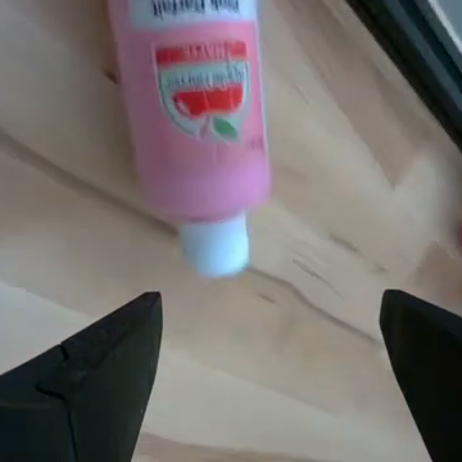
Q1. What's the lateral misalignment of the bottle at pixel (189, 122) relative to the jaws in millimeters?
A1. Left: 24 mm.

Q2. Moving forward 19 mm along where it's aimed, does the hand stay short of the bottle at pixel (189, 122)? Answer yes or no.
A2. Yes.

